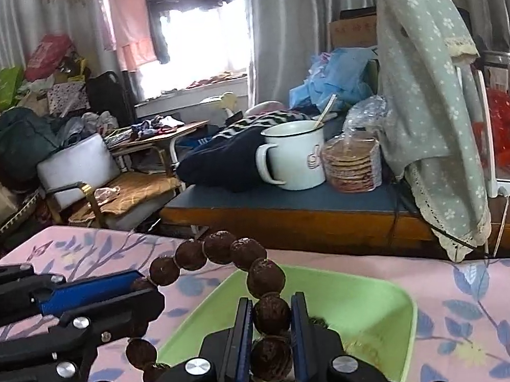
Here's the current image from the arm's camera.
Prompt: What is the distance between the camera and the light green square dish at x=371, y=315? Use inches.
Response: 10.2 in

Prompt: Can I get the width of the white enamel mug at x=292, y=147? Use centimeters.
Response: 9.0 cm

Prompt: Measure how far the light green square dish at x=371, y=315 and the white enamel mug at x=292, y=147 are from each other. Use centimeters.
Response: 25.4 cm

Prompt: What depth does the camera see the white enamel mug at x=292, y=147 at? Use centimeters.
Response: 41.9 cm

